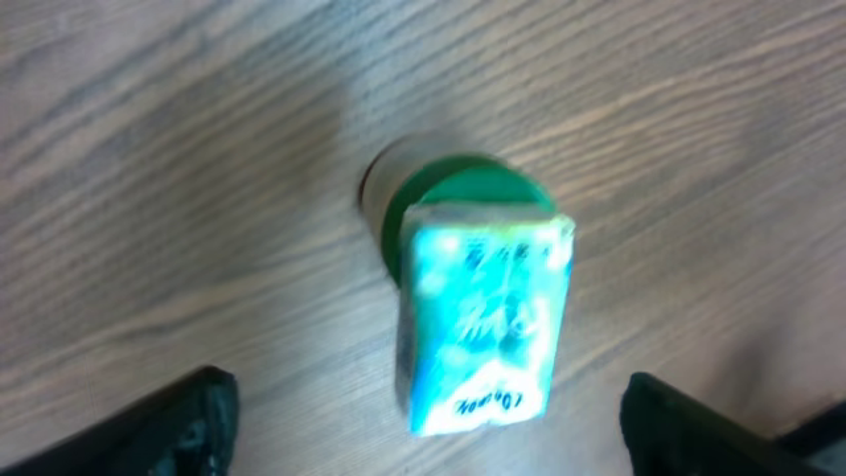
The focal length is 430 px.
End effector frame, image vertical: up or down toward the green lid? up
You're trying to reach the green lid. Move left or right? right
How far forward until the jaws are level with the green lid, in cm? 6.7 centimetres
